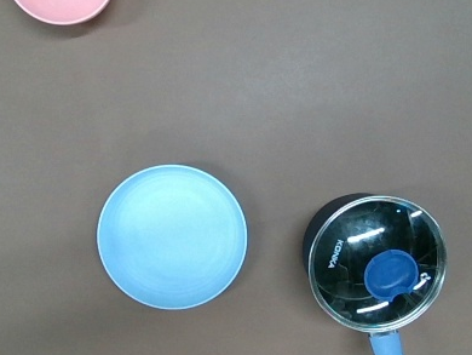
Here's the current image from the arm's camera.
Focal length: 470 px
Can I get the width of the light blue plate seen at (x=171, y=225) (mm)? 200 millimetres
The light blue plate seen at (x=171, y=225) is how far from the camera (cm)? 64.8 centimetres
